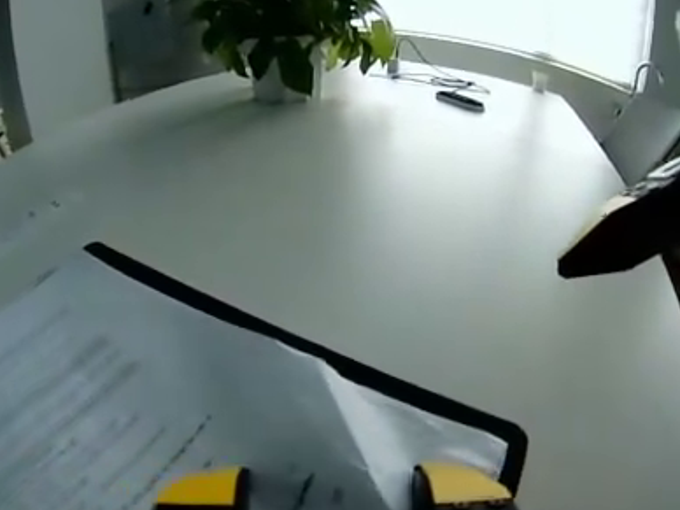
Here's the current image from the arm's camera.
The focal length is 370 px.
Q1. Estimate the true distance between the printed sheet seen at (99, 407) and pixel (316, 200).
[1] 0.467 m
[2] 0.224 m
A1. [2]

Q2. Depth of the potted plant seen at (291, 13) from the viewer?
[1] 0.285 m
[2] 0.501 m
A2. [2]

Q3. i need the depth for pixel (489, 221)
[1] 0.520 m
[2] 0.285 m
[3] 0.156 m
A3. [2]

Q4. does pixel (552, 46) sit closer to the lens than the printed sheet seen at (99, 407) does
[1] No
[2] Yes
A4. [1]

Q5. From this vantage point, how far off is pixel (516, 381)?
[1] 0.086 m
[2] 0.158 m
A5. [2]

